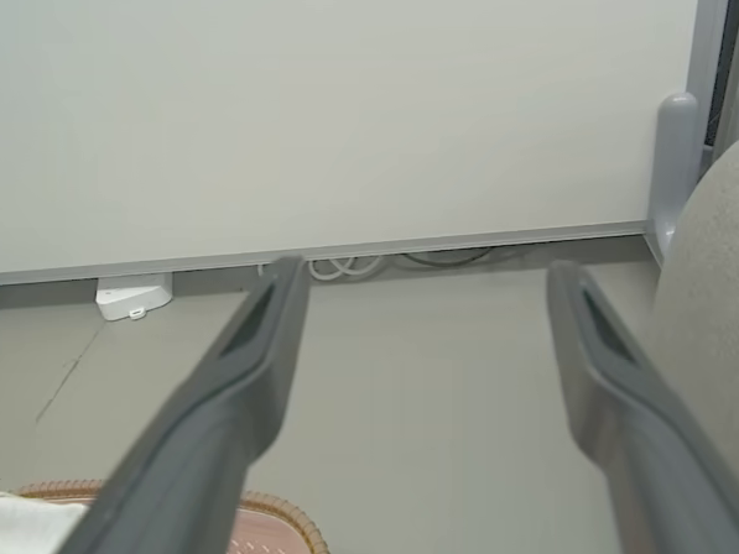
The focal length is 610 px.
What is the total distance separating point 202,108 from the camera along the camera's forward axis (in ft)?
2.147

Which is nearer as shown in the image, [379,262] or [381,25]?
[381,25]

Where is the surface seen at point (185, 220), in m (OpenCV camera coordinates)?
(-0.223, -0.070, 0.758)

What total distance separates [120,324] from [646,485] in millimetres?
858

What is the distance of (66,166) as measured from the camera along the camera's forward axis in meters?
0.723

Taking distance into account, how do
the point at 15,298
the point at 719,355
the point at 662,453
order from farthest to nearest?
the point at 15,298 > the point at 719,355 > the point at 662,453

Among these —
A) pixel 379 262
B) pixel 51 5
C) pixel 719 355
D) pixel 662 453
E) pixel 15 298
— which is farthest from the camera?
pixel 15 298

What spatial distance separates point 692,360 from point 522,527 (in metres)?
0.253

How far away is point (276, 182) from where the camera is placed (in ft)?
2.321

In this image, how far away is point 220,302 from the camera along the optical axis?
33.19 inches

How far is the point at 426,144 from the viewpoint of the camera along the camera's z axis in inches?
25.75

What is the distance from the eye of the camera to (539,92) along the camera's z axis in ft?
1.972

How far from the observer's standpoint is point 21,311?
906 mm

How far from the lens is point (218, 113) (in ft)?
2.154

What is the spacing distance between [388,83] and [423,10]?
83 mm

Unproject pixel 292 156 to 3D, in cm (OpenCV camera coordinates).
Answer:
(-8.5, -13.6, 68.2)

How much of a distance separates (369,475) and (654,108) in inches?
18.68

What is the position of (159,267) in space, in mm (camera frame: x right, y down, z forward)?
(-270, -14, 811)

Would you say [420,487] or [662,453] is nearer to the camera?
[662,453]

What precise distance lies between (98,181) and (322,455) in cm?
41.1

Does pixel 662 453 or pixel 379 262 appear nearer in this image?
pixel 662 453

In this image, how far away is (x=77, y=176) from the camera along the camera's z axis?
0.731 metres
